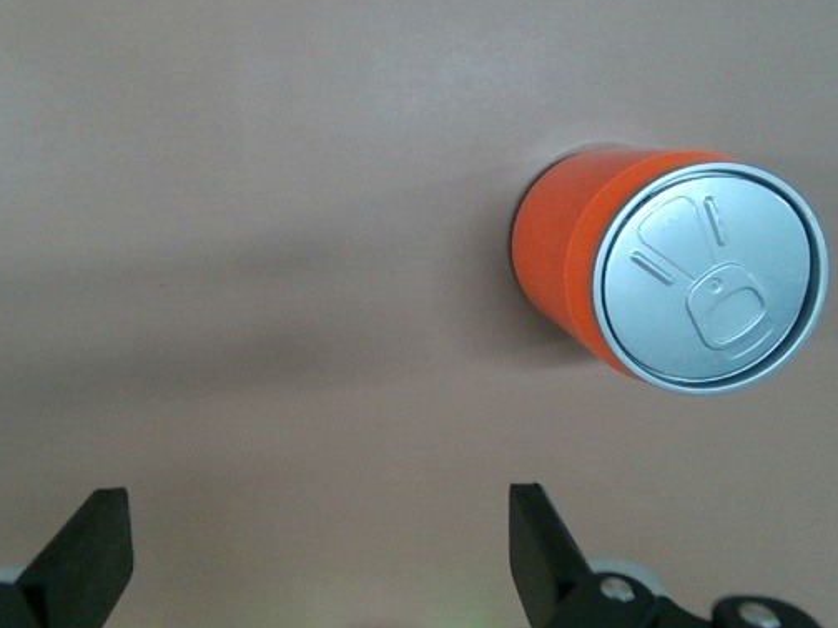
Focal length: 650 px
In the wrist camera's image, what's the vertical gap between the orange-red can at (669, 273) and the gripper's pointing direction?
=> 1.8cm up.
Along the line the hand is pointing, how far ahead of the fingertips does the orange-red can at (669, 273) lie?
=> 28.3cm.
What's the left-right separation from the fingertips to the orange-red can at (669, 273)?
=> That's 22.6cm to the right.
